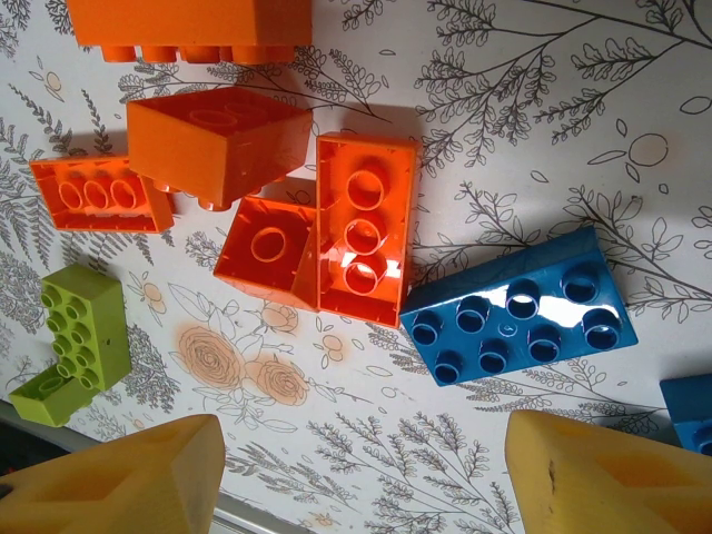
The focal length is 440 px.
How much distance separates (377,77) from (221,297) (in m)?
0.12

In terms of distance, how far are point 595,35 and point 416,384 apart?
0.439 ft

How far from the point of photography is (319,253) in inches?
5.92

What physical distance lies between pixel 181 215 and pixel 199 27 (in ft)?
0.30

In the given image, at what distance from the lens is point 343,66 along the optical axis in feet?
0.44

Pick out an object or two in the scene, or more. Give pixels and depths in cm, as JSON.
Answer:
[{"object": "blue brick", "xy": [517, 317], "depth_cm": 12.5}]

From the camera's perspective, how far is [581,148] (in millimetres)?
121

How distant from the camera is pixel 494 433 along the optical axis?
17.6 centimetres

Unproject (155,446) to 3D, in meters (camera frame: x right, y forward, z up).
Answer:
(-0.035, 0.075, -0.031)

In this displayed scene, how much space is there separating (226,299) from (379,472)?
0.369 feet

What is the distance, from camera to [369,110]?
0.14 meters

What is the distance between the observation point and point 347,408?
201 mm

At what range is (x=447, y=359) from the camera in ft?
0.47

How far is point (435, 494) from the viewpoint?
20.5 cm

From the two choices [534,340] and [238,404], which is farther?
[238,404]

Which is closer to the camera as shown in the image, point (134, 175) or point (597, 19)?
point (597, 19)

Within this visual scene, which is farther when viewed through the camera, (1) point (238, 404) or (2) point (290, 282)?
(1) point (238, 404)

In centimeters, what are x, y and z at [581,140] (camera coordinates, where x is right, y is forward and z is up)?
(6.2, 12.1, 3.5)
